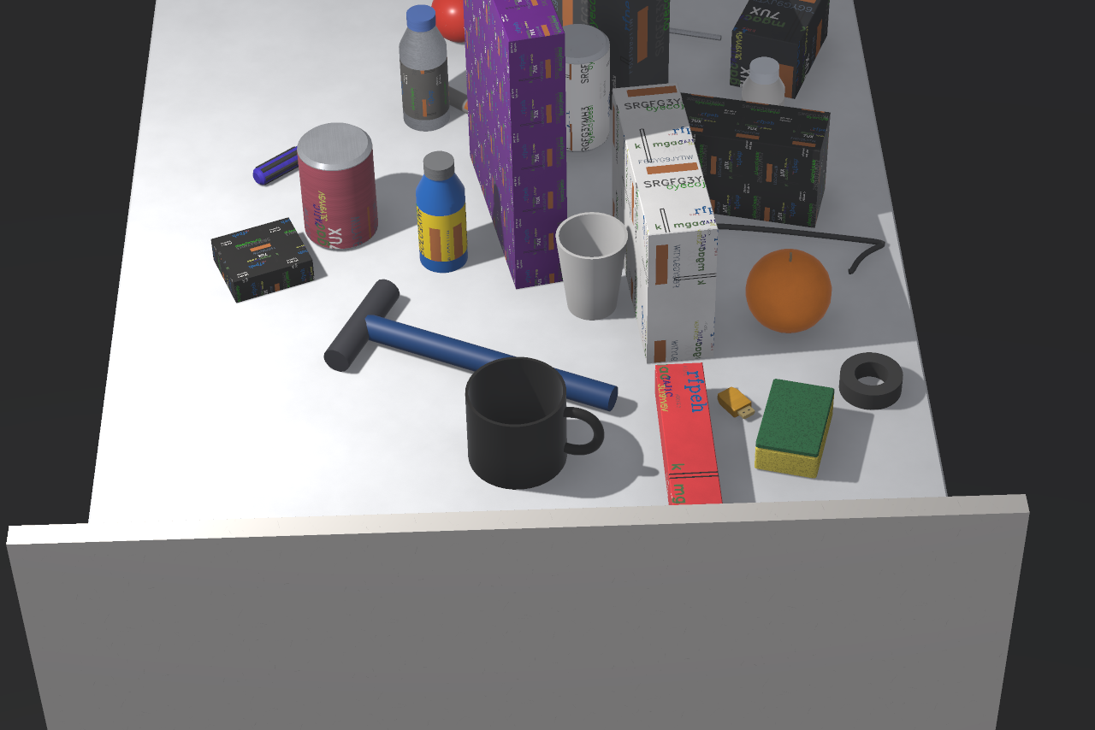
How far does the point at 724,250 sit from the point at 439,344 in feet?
1.056

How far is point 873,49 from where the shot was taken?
4489mm

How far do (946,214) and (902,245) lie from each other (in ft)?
0.342

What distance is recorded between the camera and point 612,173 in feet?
8.807

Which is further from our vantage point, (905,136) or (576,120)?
(905,136)

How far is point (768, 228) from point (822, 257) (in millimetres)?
65

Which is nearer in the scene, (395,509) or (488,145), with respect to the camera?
(395,509)

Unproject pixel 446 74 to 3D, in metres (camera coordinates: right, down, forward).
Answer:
(-0.105, -0.302, 2.803)

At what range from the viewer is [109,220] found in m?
4.196

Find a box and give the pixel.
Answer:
(779, 38)

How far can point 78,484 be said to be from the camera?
377.9cm

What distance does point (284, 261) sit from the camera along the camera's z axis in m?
2.643

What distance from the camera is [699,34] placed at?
9.658 feet

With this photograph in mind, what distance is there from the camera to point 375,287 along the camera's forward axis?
2.618m

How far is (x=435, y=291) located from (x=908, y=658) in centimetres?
67.0

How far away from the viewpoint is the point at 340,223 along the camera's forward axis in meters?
2.669

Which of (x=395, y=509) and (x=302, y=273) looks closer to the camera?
(x=395, y=509)

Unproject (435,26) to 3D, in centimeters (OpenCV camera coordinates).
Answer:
(-11.6, -34.8, 277.0)
